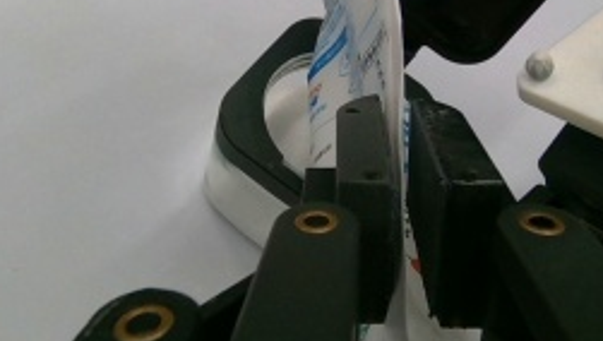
Tell me the distance from the camera to the surface at column 147, row 310. In mm, please. Number only. 64
Which lies at the greater depth: the surface at column 18, row 34 or the black-rimmed white container? surface at column 18, row 34
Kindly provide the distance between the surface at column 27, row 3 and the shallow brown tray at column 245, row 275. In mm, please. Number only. no shallow brown tray visible
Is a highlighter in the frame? nope
